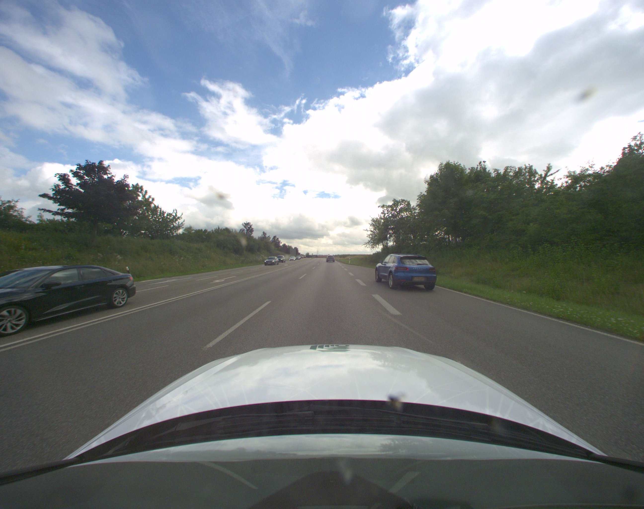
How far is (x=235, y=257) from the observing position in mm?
46582

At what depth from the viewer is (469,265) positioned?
1836cm

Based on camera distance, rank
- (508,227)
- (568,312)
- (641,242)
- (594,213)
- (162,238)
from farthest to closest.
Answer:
(162,238) → (508,227) → (594,213) → (641,242) → (568,312)

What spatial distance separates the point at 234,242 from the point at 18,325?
44299 mm

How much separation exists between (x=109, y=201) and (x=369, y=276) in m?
25.4

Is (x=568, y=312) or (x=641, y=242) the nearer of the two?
(x=568, y=312)

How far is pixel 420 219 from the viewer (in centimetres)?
3157

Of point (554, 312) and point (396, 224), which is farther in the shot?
point (396, 224)

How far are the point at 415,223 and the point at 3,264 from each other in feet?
116

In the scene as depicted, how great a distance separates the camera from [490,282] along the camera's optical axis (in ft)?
44.3

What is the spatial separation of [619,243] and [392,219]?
24774mm

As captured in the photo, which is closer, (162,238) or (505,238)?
(505,238)

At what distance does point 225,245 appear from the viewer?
45.9 meters

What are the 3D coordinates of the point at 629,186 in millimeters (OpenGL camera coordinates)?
(14029, 3065, -11162)

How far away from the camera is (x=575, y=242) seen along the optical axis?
487 inches

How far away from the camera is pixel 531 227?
15083mm

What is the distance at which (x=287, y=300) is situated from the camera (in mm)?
8259

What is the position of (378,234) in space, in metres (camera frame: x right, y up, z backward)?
(9.01, 3.13, -41.99)

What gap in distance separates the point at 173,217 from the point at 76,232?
39.1 feet

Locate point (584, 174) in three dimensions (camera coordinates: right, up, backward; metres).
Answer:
(15.08, 4.50, -14.07)

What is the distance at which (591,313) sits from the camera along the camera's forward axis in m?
6.23

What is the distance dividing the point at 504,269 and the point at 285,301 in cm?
1398

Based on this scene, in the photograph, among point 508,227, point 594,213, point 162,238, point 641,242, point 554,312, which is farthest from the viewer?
point 162,238
